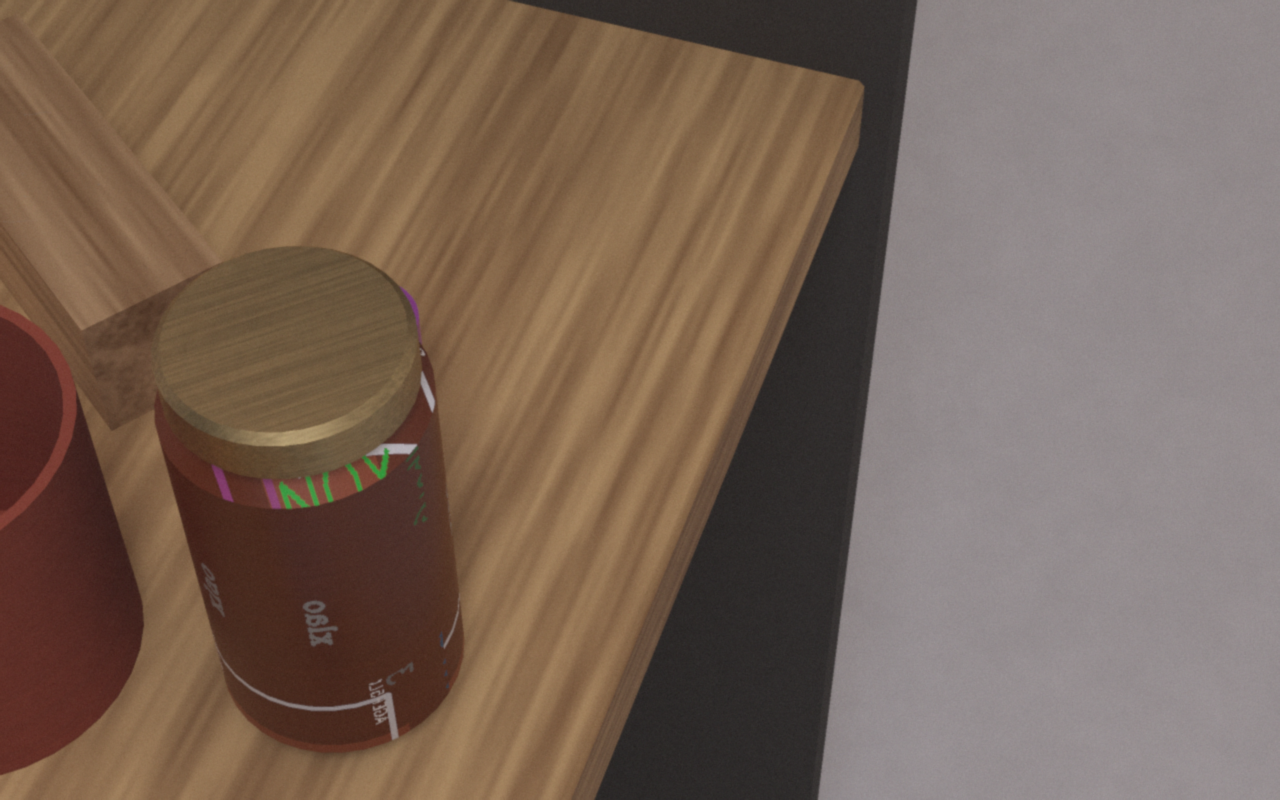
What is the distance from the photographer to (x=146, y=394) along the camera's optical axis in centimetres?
60.5

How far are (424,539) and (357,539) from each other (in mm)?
24

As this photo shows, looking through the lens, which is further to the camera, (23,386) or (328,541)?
(23,386)

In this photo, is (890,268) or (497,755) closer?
(497,755)

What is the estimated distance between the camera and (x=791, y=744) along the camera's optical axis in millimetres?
1014

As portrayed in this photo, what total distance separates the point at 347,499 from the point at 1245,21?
1.42 m

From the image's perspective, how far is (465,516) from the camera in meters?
0.59

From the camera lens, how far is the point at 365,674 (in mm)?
511

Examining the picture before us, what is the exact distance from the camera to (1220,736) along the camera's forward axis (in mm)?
1321

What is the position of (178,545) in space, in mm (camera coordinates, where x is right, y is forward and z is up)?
(-123, 581, -39)

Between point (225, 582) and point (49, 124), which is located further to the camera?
point (49, 124)

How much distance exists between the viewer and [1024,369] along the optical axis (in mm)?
1506

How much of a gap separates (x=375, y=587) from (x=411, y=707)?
0.06m

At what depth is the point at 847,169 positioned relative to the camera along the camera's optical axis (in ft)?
2.32

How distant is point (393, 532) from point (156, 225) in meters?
0.16

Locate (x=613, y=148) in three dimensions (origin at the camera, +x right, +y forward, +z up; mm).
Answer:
(-8, 677, 78)

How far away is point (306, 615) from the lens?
0.49 meters

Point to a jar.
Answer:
[312,493]
